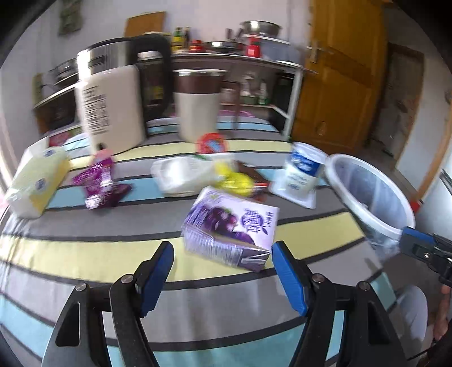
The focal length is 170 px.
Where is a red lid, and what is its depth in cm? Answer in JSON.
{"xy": [213, 142], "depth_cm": 24.7}
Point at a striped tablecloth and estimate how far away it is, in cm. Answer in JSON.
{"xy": [84, 254], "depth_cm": 13.0}
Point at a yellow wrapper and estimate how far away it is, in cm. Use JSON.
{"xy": [234, 177], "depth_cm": 16.6}
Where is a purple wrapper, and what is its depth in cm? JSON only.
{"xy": [99, 183], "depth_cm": 16.3}
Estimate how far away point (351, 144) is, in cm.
119.8
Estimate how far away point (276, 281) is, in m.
0.13
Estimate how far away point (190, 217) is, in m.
0.13
